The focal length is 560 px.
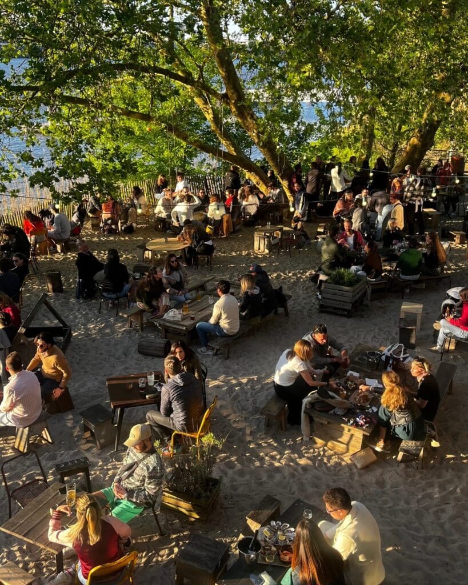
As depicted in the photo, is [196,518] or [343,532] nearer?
[343,532]

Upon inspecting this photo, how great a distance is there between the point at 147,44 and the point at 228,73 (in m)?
2.59

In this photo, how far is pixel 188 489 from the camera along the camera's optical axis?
567 centimetres

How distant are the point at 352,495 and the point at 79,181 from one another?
2067 centimetres

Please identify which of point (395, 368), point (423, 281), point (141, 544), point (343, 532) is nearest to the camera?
point (343, 532)

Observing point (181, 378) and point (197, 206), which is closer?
point (181, 378)

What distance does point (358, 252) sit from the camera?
11914 millimetres

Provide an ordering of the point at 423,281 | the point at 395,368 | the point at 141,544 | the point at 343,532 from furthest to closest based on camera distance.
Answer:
1. the point at 423,281
2. the point at 395,368
3. the point at 141,544
4. the point at 343,532

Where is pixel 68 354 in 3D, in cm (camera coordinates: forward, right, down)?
(945, -280, 105)

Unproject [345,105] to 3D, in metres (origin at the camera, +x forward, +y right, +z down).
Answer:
(12.16, 2.43, -4.07)

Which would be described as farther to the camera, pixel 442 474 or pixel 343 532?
pixel 442 474

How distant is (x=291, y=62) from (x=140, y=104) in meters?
8.04

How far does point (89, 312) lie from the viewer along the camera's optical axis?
10961 mm

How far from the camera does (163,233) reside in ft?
51.0

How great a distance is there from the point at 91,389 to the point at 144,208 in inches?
350

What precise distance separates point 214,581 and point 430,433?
311cm

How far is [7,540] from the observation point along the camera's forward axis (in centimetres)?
564

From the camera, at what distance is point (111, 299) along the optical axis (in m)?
10.7

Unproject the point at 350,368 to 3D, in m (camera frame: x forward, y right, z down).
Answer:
(7.77, 1.62, 1.06)

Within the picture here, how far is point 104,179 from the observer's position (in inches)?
472

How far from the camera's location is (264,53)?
11328mm

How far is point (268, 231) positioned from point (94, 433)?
26.6ft

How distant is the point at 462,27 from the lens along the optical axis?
14469 millimetres
